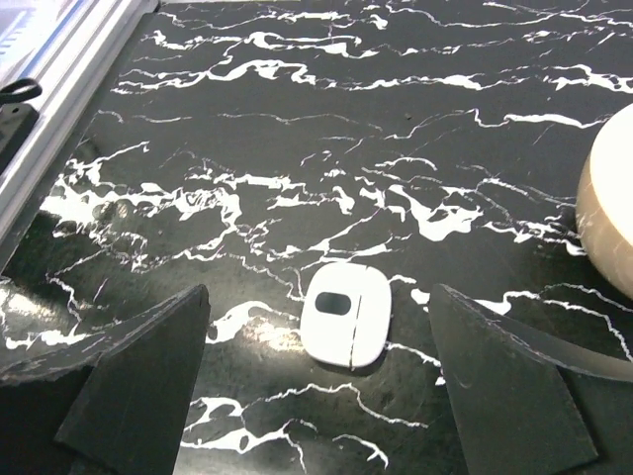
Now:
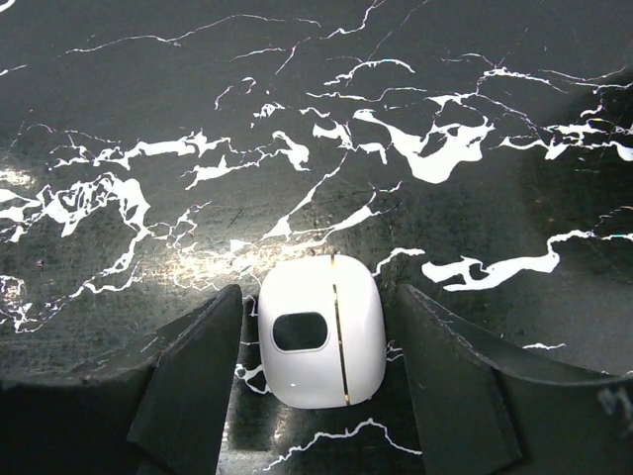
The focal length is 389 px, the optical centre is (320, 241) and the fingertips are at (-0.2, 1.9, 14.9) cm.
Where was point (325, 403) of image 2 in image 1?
[333, 356]
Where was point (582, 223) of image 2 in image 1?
[532, 287]
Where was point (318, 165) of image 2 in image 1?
[358, 213]
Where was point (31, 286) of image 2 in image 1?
[150, 245]
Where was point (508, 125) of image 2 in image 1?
[493, 214]
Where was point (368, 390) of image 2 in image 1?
[366, 358]
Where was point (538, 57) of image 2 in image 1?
[523, 177]
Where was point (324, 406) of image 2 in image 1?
[330, 360]
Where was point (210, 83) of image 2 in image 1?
[302, 149]
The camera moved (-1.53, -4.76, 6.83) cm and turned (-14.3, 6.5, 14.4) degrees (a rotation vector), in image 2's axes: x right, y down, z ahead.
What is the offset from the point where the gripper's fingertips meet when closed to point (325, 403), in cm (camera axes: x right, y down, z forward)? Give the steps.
In image 1: (333, 356)
Lens distortion: small
Corrected for the turn = (333, 356) rotated by (14.3, -6.5, -14.4) degrees = (305, 256)
Disparity in y = 256 - 403 = -147 px
Pixels from centre = 256 - 241 = 15 px
Depth = (focal length * move down - pixels from centre * move ahead) / disparity = (389 * (-4.76) - 15 * 6.83) / (-147) = (-1851.64 - 102.45) / (-147) = -1954.09 / (-147) = 13.3 cm
Right of the camera = (x - centre x) * depth / focal length = (325 - 320) * 13.3 / 389 = 0.2 cm
Down from the camera = (y - centre y) * depth / focal length = (403 - 241) * 13.3 / 389 = 5.5 cm
From the fingertips = (right, down, depth) - fingertips = (0.2, 5.5, 13.3) - (-0.2, 1.9, 14.9) = (0.4, 3.6, -1.6) cm
Between the fingers? maybe
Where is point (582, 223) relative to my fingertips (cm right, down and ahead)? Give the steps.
In image 1: (532, 287)
Lens distortion: small
Corrected for the turn = (532, 287) rotated by (14.3, -6.5, -14.4) degrees = (474, 143)
Disparity in x = 474 - 582 = -108 px
Pixels from centre = 474 - 320 = 154 px
Depth = (focal length * move right - pixels from centre * move ahead) / disparity = (389 * (-1.53) - 154 * 6.83) / (-108) = (-595.17 - 1051.82) / (-108) = -1646.99 / (-108) = 15.2 cm
Right of the camera: about 10.4 cm
Down from the camera: about -0.7 cm
From the fingertips = (right, down, depth) - fingertips = (10.4, -0.7, 15.2) - (-0.2, 1.9, 14.9) = (10.6, -2.6, 0.3) cm
Between the fingers? no
